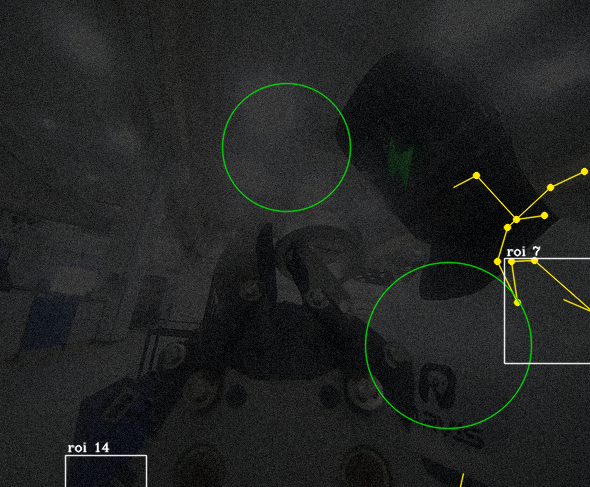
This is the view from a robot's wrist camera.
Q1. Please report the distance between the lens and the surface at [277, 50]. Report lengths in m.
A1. 3.25

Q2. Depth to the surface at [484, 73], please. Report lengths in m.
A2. 2.74

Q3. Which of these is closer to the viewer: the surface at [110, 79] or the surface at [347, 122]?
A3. surface at [347, 122]

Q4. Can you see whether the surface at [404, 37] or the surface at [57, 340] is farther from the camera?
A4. surface at [57, 340]

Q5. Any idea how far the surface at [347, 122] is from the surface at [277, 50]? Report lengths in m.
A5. 4.06

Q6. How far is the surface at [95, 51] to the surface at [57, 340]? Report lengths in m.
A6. 4.94

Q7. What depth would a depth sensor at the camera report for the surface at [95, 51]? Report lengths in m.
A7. 3.03

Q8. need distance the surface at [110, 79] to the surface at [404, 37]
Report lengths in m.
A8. 4.62

